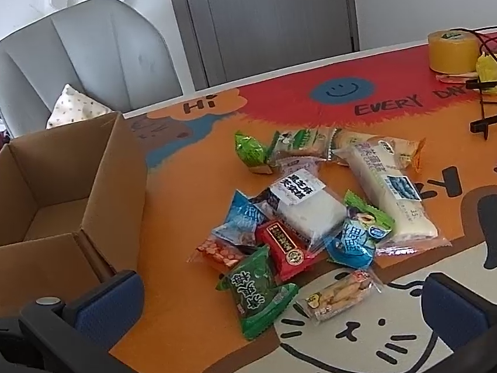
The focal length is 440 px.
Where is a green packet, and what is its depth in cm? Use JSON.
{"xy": [259, 300], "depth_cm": 30.8}
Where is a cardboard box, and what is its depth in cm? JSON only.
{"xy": [51, 221], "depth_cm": 46.7}
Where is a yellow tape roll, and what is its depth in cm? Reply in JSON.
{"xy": [454, 52], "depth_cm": 60.2}
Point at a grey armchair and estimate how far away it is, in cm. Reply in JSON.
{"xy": [100, 47], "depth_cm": 105.5}
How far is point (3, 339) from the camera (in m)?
0.073
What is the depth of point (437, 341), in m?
0.279
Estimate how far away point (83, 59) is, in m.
1.043
